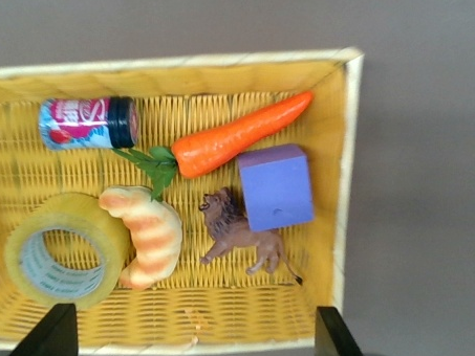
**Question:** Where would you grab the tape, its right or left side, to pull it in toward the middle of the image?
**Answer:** right

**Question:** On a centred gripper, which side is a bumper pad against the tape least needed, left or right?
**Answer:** right

